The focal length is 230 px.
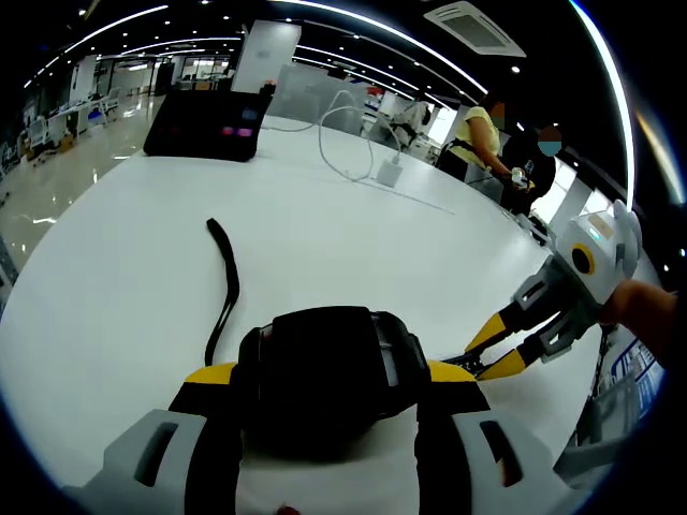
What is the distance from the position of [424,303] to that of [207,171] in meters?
0.37

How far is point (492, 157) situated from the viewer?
3.322ft

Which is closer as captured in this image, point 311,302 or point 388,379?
point 388,379

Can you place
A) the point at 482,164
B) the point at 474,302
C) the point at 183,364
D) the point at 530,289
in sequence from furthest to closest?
the point at 482,164
the point at 474,302
the point at 530,289
the point at 183,364

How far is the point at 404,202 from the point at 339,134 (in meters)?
0.58

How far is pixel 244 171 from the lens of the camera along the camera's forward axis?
341 millimetres

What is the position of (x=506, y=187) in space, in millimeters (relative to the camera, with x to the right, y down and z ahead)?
(1200, -517, 1225)

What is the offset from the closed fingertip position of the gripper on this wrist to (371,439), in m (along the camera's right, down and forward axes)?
(0.021, 0.066, 0.004)

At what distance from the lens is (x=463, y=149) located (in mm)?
1120

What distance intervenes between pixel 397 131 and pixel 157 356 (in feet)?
10.38

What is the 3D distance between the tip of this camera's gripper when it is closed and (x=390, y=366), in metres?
0.04

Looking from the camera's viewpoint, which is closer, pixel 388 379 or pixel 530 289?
pixel 388 379

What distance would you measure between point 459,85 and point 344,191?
5.77 metres

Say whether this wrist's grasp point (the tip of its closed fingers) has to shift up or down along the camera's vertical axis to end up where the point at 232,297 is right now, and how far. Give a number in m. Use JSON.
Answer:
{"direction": "up", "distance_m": 0.028}

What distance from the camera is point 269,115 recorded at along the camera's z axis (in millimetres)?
864

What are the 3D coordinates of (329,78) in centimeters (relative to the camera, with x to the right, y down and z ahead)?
(-4.0, -88.0, 84.6)

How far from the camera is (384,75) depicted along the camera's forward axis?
4449 mm

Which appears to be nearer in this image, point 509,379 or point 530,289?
point 530,289

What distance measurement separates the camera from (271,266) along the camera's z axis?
209 mm

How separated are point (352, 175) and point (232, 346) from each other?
427mm

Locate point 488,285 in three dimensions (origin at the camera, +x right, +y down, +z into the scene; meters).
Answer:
(0.260, 0.045, 0.325)

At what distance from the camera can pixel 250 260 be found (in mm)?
207

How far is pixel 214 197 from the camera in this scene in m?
0.26

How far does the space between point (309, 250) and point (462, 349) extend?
0.654 ft

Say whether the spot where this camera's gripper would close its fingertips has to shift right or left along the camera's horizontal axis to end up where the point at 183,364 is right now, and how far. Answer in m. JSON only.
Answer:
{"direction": "left", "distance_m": 0.107}

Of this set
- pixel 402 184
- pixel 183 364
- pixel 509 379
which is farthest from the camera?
pixel 402 184

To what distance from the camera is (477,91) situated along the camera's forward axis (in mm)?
3346
